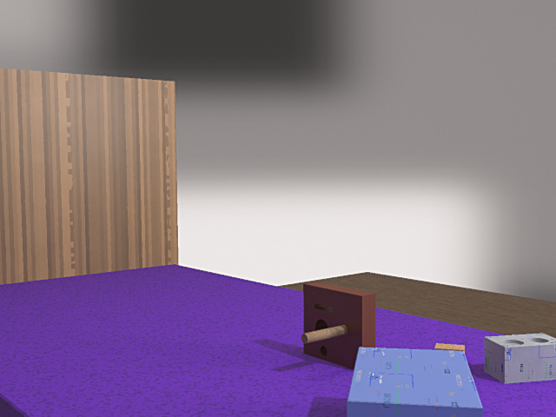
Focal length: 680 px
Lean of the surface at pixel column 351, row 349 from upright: 0 deg
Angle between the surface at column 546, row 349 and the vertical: 1 deg
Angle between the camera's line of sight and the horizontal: 4 deg
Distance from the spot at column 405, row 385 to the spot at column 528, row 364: 0.271 m
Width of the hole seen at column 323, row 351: 0.013 m
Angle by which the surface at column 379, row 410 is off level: 90 deg
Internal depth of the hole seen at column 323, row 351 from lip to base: 0.008 m
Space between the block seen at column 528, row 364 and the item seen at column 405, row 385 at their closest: 0.113 m
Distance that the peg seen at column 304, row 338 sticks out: 0.065 m
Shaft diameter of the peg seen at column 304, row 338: 0.012 m
